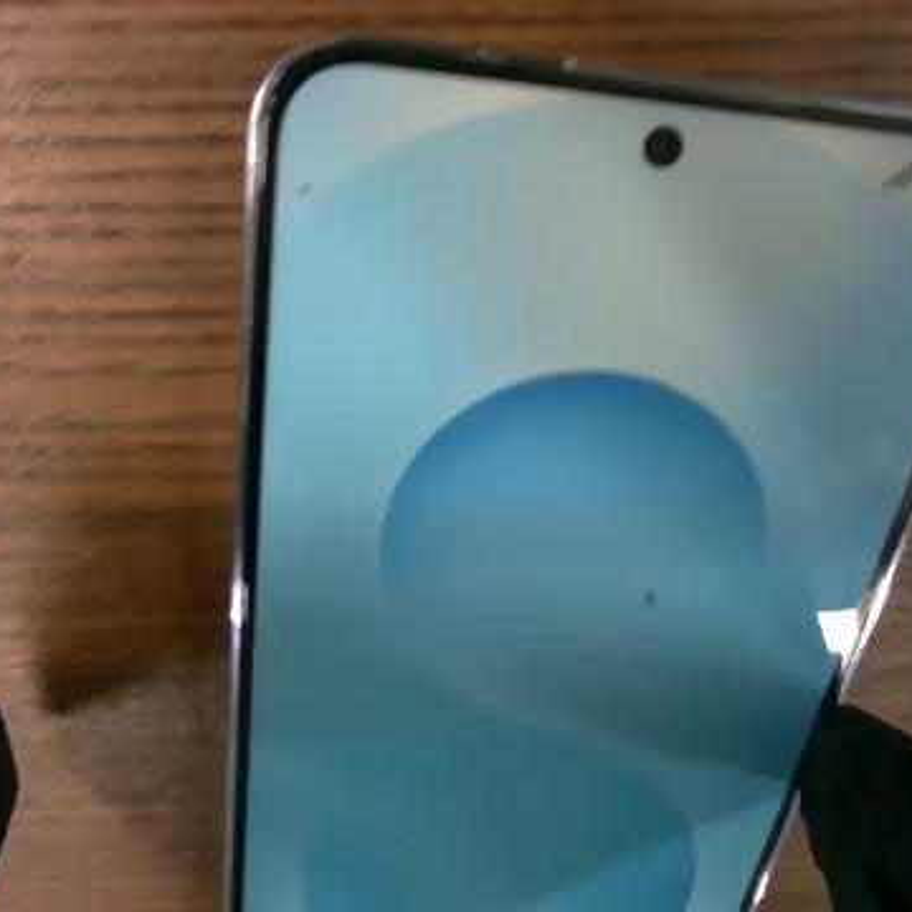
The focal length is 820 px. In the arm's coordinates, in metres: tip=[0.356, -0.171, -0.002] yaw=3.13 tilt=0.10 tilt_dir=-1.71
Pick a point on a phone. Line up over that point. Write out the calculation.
Phone: at (594, 480)
Spot straight below the gripper: (408, 712)
Error right in the image ≈ 0.020 m
Error up in the image ≈ 0.031 m
Image right, in the arm's axes = (cos(yaw), sin(yaw)) = (cos(3.13), sin(3.13)) = (-1.000, 0.012)
Image up, in the arm's axes = (-sin(yaw), cos(yaw)) = (-0.012, -1.000)
Move = error right × image right + error up × image up = 0.020 × (-1.000, 0.012) + 0.031 × (-0.012, -1.000) = (-0.020, -0.031) m
New position = tip + move = (0.356, -0.171) + (-0.020, -0.031) = (0.336, -0.202) m
Length of the move = √((-0.020)² + (-0.031)²) = 0.037 m
Lined up to begin with (within 0.02 m)? 0.037 ≥ 0.02, so no
